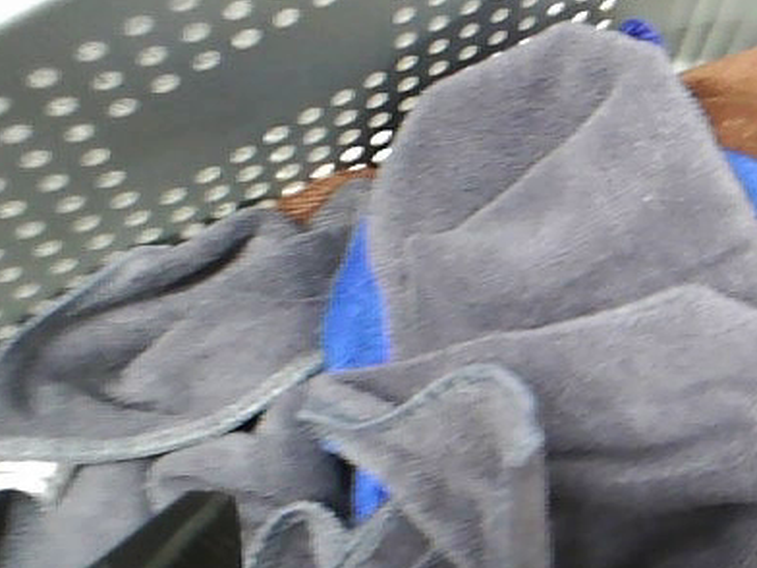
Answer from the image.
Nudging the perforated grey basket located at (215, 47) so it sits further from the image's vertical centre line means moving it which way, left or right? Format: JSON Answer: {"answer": "left"}
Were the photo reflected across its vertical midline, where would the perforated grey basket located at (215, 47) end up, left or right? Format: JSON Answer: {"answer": "right"}
